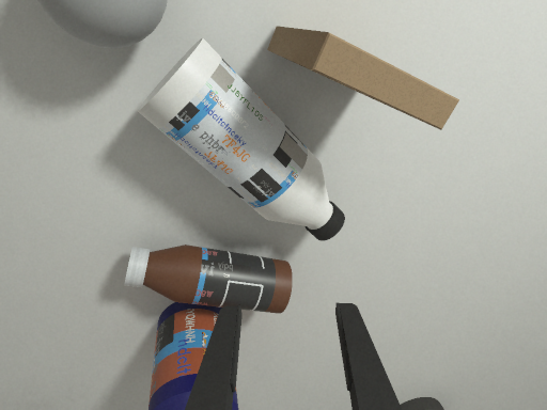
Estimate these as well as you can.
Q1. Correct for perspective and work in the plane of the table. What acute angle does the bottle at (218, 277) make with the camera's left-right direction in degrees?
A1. ~19°

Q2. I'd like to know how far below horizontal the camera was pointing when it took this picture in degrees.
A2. ~60°

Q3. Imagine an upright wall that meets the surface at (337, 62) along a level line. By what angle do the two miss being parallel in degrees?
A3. ~90°

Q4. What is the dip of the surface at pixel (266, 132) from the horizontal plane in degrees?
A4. ~39°

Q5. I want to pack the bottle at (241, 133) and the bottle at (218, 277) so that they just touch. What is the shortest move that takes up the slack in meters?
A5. ~0.04 m

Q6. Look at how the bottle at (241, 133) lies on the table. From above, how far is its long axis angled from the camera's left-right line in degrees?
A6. ~47°

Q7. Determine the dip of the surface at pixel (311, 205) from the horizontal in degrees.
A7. ~29°

